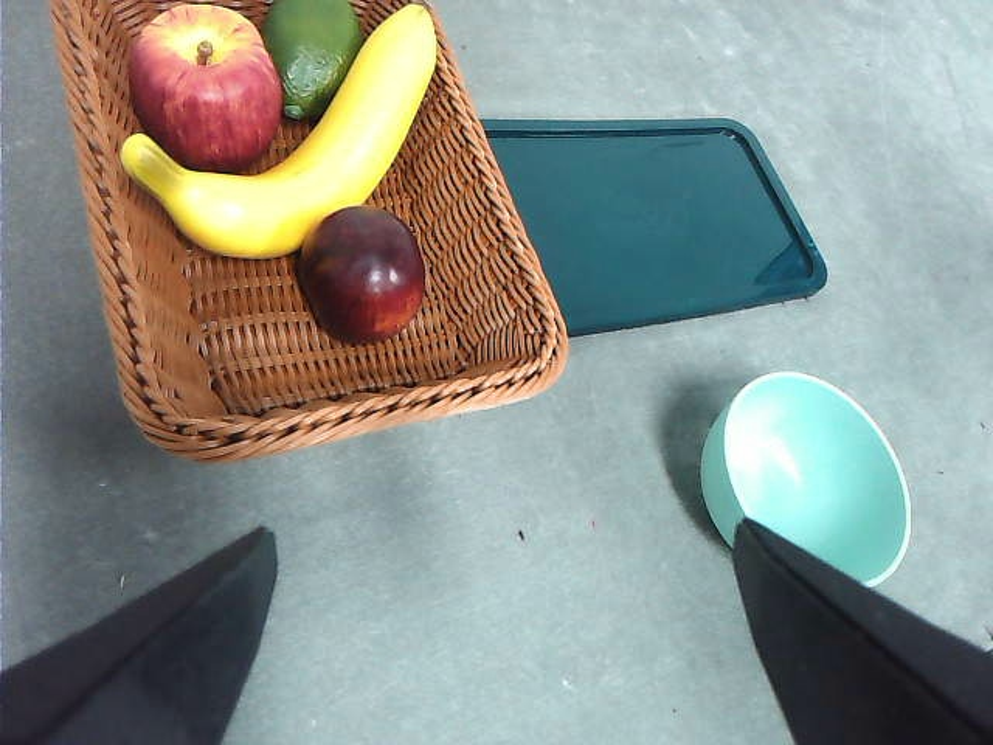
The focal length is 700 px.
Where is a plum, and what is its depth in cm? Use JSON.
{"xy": [360, 275], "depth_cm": 31.9}
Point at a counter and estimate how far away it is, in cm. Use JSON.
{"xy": [467, 514], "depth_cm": 35.9}
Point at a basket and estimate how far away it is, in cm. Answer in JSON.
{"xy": [512, 332], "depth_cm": 36.3}
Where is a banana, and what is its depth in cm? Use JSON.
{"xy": [312, 155], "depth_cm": 35.2}
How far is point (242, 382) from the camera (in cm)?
33.8
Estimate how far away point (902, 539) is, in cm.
38.1
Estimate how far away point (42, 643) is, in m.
0.28
